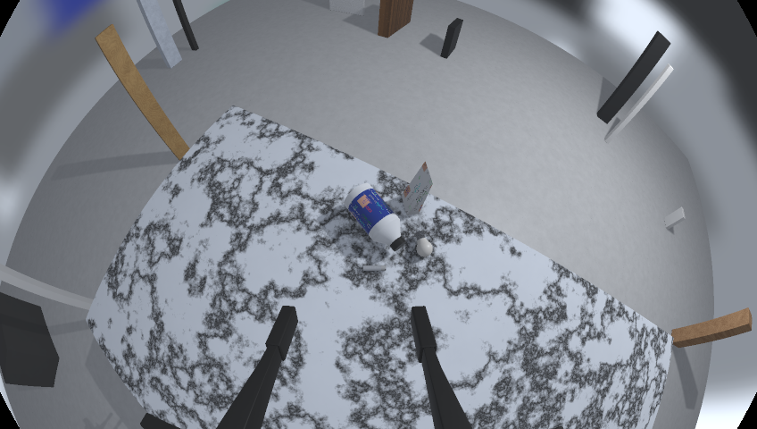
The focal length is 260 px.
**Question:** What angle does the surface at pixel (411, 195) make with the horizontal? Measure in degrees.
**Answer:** 77 degrees.

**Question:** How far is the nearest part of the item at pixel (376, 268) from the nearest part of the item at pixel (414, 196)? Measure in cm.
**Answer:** 11.9 cm.

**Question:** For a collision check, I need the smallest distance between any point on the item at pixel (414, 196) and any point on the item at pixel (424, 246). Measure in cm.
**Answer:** 4.5 cm.

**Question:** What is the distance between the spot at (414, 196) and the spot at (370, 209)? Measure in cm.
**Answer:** 9.6 cm.

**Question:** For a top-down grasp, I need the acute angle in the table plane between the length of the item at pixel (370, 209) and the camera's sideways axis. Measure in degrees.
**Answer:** 52 degrees.

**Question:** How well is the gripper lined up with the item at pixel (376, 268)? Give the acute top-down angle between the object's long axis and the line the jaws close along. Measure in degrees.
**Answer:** 0 degrees.

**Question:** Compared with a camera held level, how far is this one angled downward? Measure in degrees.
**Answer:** 65 degrees.

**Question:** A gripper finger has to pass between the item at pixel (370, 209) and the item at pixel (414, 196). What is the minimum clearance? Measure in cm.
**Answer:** 3.7 cm.

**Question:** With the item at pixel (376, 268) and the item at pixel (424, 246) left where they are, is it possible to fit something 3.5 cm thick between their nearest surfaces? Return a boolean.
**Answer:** True

